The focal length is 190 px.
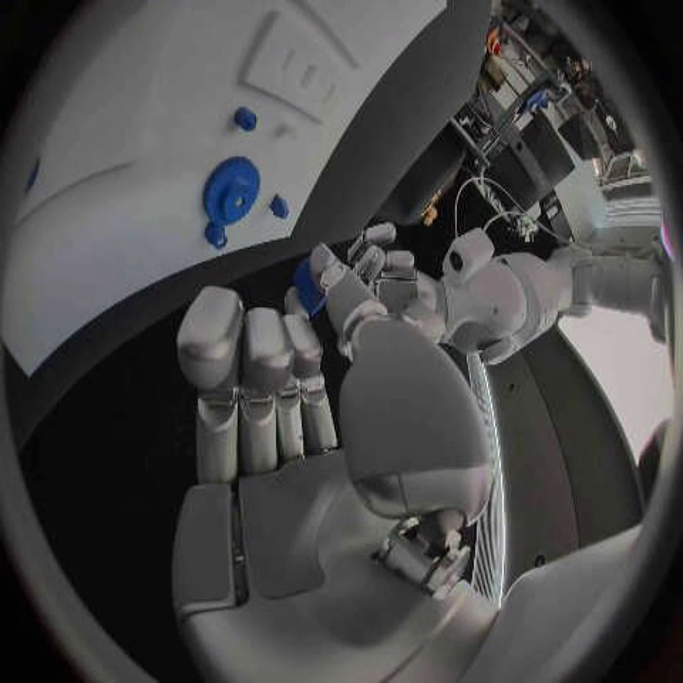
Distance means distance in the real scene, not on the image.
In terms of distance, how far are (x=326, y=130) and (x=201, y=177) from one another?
0.501 feet

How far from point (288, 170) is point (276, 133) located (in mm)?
54

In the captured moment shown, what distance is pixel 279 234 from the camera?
286mm

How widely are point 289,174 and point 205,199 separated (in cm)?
11.1

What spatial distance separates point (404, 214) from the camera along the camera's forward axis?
3.876 ft

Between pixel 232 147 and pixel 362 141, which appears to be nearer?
pixel 232 147

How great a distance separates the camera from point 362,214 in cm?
53.5

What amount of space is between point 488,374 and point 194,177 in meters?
2.66

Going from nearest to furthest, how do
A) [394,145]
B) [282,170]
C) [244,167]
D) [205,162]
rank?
[205,162] → [244,167] → [282,170] → [394,145]

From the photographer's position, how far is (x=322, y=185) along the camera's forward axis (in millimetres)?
283

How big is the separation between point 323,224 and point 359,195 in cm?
11.5

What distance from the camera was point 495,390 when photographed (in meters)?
1.65

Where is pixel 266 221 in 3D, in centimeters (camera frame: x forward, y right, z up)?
(23.6, -9.5, 13.3)

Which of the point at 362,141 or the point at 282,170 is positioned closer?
the point at 282,170

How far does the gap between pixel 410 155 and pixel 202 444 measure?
640 mm

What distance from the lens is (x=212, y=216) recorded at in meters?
0.15

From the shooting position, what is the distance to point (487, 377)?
1857 mm

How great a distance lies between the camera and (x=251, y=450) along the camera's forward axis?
0.08 meters

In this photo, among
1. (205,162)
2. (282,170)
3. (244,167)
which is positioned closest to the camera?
(205,162)

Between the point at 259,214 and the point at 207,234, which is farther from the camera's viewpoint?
the point at 259,214

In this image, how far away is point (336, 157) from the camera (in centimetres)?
24.7

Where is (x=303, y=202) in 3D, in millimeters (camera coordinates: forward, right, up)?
(271, -50, 175)

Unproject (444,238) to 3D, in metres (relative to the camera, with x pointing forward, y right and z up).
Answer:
(2.146, 1.436, 1.082)
